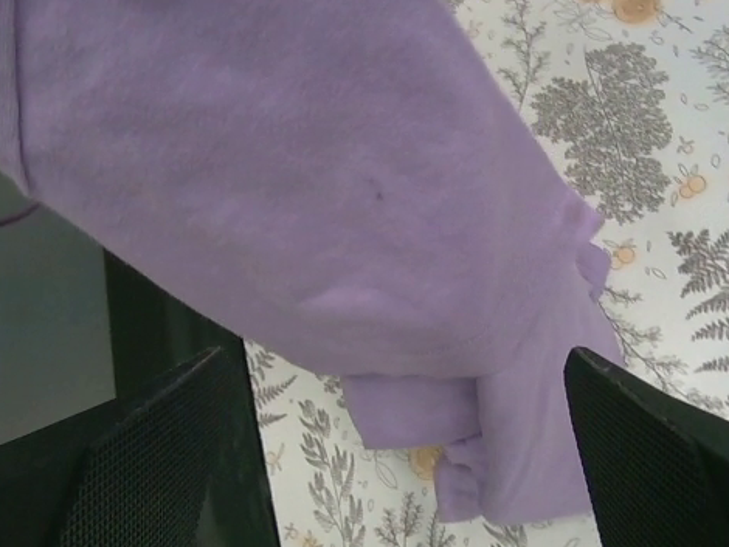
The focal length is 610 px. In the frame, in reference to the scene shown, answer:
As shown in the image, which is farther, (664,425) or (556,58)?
(556,58)

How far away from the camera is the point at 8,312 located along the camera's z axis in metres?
0.59

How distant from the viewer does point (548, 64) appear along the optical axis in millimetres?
423

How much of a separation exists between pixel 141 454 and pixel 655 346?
30.9 cm

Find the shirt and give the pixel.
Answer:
(293, 168)

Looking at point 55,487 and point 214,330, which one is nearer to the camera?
point 55,487

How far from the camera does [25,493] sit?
7.2 centimetres

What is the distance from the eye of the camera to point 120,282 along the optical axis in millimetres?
536

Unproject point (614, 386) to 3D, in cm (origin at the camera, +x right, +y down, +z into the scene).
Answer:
(4.8, 2.2, 11.3)

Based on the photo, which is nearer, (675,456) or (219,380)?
(675,456)

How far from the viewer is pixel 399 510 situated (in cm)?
37.0

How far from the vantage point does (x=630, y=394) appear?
0.351 feet

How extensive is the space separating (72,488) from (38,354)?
0.54 m

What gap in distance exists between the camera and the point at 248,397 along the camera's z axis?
0.45m

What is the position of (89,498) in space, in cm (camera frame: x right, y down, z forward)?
(-3.8, 3.1, 8.5)

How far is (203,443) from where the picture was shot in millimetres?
131

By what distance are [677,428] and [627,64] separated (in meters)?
0.37

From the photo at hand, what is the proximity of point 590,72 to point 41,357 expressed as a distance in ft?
1.67
